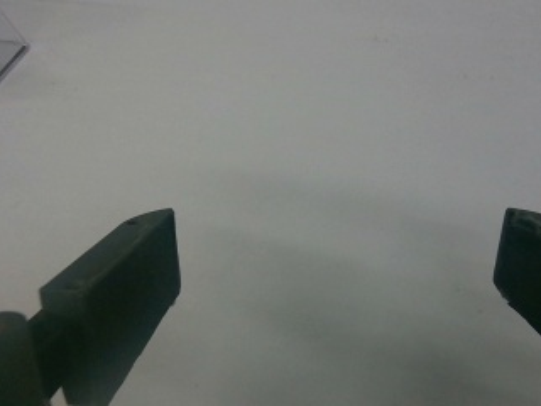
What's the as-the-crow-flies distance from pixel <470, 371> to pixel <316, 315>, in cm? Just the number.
4.9
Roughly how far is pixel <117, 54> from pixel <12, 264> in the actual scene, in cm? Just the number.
12.7
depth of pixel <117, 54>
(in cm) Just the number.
21.6
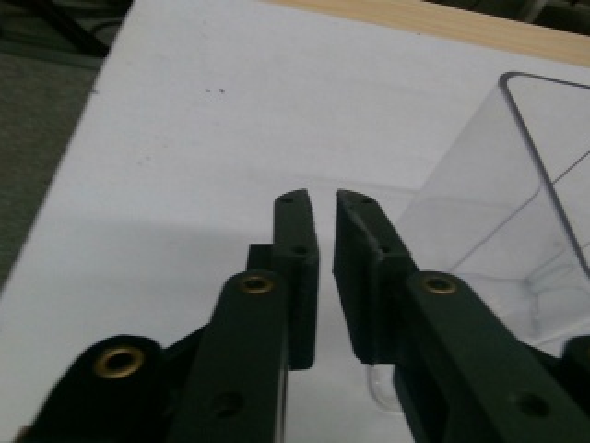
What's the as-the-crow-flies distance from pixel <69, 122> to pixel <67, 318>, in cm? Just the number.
93.1
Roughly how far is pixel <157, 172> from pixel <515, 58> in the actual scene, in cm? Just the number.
29.3
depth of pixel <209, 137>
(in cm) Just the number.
20.3
